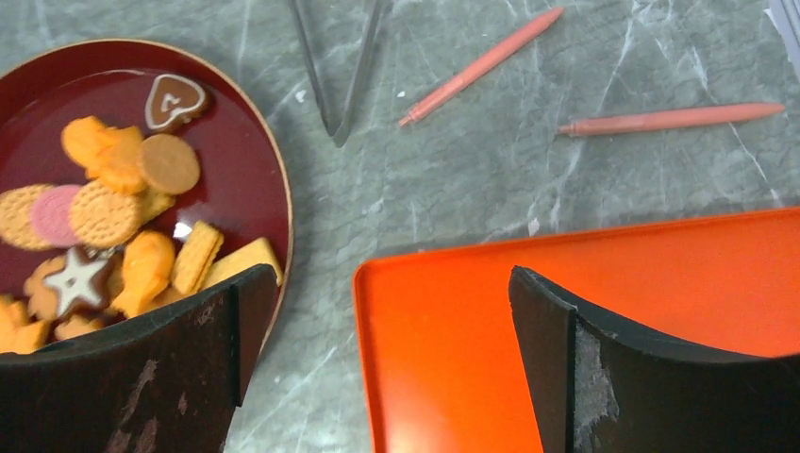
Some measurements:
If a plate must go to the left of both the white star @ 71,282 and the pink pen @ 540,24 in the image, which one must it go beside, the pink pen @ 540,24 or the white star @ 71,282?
the white star
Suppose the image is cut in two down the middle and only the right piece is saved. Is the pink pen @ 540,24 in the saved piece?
yes
